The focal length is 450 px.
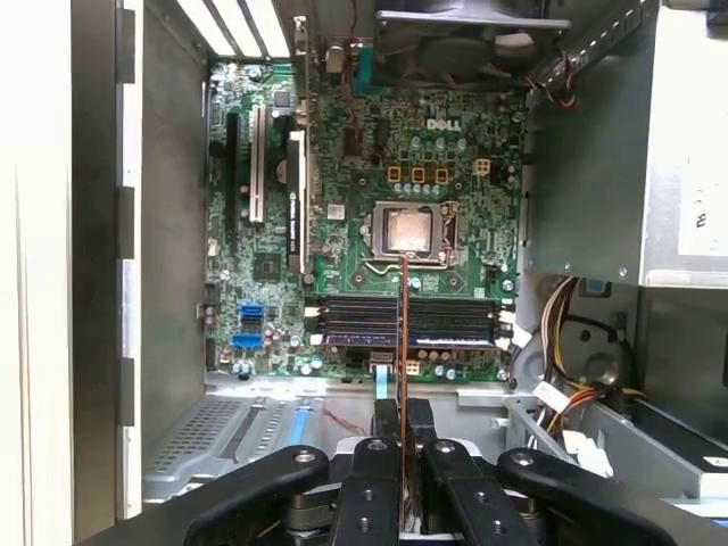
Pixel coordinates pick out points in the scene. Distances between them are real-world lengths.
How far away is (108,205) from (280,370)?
0.659 ft

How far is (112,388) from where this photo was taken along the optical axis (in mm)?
200

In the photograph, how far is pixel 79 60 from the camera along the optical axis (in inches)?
7.49

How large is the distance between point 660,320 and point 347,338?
0.794 ft

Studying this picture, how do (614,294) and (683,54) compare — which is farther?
(614,294)

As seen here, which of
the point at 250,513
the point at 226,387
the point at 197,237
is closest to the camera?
the point at 250,513

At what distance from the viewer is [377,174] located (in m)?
0.350

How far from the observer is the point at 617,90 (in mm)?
237

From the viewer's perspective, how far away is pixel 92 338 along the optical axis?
0.198m

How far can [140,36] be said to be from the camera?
195 mm

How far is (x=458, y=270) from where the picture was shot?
357 mm

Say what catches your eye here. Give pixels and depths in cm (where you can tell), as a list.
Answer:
- processor socket (407,230): 34.8 cm
- ram (403,341)

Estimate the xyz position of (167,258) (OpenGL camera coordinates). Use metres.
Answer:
(-0.127, 0.012, -0.288)

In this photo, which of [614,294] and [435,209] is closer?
[435,209]

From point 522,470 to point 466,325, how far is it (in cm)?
25.4

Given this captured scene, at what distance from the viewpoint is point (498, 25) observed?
0.686 ft

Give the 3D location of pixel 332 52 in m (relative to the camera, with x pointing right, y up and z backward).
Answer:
(-0.023, 0.159, -0.317)

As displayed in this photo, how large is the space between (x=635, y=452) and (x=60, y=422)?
0.426 m
